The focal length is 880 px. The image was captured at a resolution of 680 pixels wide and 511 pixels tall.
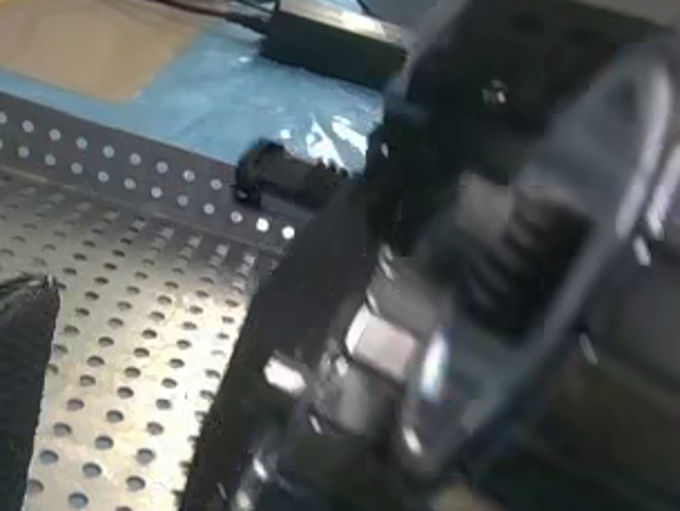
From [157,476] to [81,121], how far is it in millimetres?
223

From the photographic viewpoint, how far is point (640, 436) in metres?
0.08

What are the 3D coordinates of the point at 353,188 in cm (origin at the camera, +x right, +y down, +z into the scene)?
(0.2, -1.1, 13.9)

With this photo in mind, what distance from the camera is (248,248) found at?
453 mm

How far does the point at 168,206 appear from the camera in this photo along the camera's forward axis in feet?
1.49

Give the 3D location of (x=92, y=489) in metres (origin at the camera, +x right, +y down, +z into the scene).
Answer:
(-0.078, 0.073, 0.269)

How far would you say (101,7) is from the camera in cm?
77.4

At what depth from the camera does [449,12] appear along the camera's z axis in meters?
0.13

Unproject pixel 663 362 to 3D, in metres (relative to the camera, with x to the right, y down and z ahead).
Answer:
(0.027, 0.009, 0.078)

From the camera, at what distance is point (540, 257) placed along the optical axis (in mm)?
93

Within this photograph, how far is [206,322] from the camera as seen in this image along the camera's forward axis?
1.240 feet

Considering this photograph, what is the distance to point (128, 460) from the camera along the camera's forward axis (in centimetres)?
28.7

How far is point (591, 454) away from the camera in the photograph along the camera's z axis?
0.08 metres
